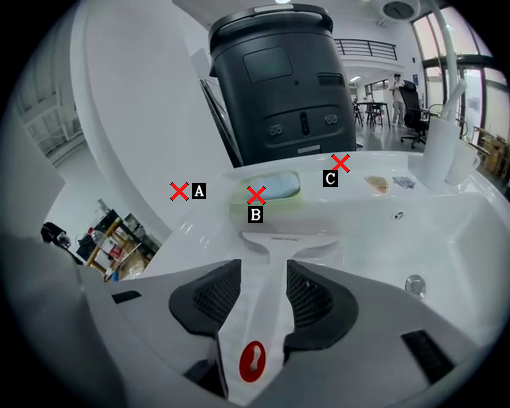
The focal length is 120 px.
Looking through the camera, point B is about 18.1 centimetres away.
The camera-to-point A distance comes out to 18.5 centimetres.
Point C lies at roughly 19.3 centimetres from the camera.
